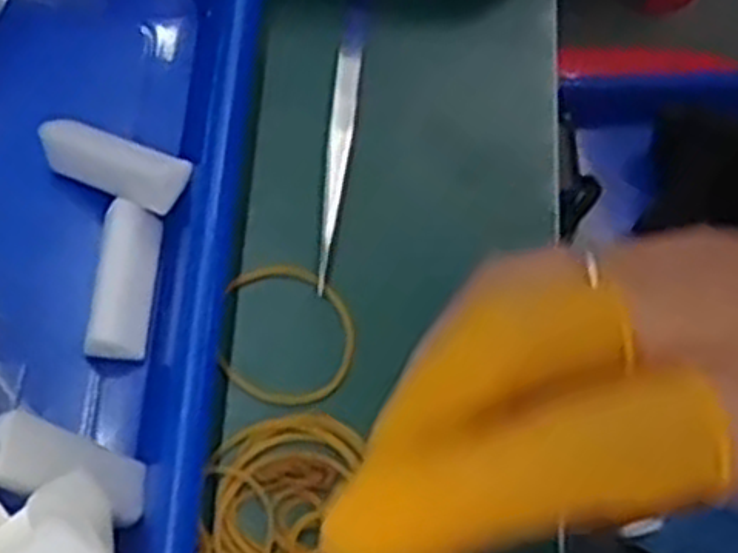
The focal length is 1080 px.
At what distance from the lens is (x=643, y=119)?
0.698 metres

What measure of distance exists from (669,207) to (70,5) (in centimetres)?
41.6

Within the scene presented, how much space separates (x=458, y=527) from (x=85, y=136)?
205 millimetres

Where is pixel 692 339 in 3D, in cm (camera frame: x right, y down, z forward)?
(5.3, 1.1, 18.2)

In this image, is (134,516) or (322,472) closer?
(134,516)

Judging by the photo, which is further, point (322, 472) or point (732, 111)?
point (732, 111)

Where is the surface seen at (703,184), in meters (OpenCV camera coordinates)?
(0.197, -0.054, 0.660)

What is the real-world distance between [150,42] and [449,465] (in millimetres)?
238

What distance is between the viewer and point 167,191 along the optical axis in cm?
31.6

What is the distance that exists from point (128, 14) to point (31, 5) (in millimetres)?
33

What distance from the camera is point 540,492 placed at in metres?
0.169

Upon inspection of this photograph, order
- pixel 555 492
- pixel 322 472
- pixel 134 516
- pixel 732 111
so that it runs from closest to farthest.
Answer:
pixel 555 492
pixel 134 516
pixel 322 472
pixel 732 111

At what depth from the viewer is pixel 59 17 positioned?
0.358 metres

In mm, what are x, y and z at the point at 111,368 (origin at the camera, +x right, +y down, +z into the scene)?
(-77, 28, 319)

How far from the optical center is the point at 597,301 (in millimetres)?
187

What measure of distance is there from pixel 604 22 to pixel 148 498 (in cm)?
129.6

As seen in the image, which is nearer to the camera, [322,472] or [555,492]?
[555,492]

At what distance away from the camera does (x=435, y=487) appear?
0.171m

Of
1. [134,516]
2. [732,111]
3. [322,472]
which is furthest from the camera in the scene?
[732,111]

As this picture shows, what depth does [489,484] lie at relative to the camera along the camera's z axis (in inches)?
6.70

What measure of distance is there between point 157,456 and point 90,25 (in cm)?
15.5

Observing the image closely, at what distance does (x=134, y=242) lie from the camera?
12.56 inches

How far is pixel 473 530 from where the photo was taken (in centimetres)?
16.8
